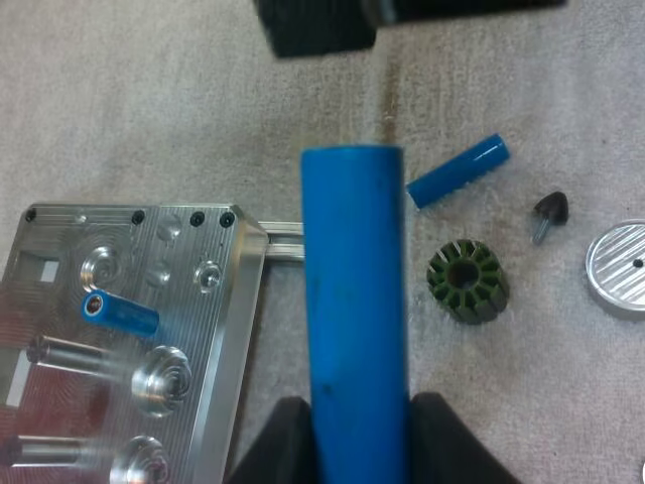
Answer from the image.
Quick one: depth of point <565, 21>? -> 40.4 cm
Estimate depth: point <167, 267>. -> 38.6 cm
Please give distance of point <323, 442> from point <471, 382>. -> 28.1 cm
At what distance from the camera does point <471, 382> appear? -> 35.6 cm
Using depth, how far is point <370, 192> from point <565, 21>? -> 37.7 cm
